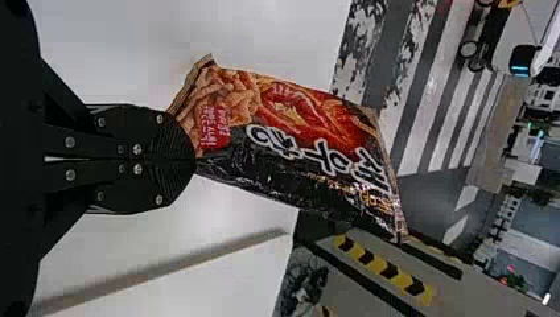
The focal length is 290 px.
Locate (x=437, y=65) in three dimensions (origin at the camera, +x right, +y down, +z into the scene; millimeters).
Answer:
(1474, -885, 2740)

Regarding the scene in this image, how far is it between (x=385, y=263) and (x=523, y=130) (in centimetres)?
716.8

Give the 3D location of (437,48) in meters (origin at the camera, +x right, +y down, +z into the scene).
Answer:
(1.406, -1.001, 2.611)

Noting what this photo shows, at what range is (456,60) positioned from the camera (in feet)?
9.946

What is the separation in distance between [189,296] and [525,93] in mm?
8136

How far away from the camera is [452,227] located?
20.100 ft

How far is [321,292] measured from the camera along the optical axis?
2411mm

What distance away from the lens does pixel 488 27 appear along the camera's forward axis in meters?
2.755

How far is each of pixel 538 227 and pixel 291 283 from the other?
39.888 ft

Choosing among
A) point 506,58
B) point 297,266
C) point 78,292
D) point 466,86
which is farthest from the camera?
point 466,86

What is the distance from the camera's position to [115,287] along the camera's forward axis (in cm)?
32.4

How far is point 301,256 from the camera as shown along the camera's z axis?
2.092 meters

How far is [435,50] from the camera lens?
8.462ft

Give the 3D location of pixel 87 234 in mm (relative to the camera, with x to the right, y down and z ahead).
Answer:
(-204, 80, 294)

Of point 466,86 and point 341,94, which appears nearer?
point 341,94

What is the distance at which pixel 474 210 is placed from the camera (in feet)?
25.596

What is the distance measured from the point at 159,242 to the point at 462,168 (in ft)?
18.591

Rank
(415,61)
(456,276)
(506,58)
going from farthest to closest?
(506,58) > (415,61) > (456,276)

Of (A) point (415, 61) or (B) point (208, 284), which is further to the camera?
(A) point (415, 61)

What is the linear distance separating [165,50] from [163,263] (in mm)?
262

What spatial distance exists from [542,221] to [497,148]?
256.78 inches

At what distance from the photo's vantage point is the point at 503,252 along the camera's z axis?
1047.2cm

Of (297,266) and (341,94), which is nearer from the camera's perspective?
(341,94)
